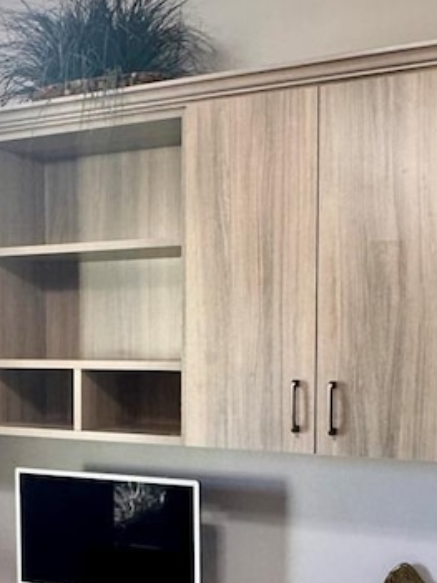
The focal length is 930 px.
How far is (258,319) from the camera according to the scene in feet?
7.07

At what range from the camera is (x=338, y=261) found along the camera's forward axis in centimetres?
208

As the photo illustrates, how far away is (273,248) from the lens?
7.05 feet

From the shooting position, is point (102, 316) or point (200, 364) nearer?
point (200, 364)

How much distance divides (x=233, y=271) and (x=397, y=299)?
39 cm

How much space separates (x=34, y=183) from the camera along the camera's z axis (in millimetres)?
2740

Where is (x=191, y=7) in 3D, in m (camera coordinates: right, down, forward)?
(-0.08, -0.75, 2.61)

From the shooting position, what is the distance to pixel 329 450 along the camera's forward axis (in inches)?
81.1

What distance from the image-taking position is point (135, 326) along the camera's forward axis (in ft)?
8.58

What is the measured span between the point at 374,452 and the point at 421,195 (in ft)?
1.79

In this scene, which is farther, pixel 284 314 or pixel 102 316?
pixel 102 316

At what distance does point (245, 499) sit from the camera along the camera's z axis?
2.46m

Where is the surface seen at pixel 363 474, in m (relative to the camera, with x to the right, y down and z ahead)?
(0.36, 0.46, 2.33)

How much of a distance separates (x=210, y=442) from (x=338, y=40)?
1.05 m

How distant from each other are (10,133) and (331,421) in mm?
1153

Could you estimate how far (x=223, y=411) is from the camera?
2.18 meters

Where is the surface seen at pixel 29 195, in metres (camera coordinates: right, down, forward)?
(-0.55, -0.28, 2.72)

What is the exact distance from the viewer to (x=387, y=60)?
2053 mm

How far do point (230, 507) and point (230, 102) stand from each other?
1042 millimetres

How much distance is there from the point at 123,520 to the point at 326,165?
103 centimetres
